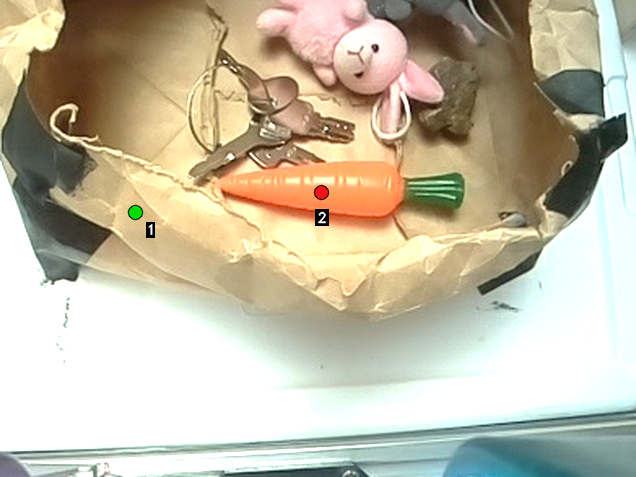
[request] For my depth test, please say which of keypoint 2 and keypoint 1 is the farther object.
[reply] keypoint 2
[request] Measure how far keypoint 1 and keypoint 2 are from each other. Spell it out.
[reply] thirteen centimetres
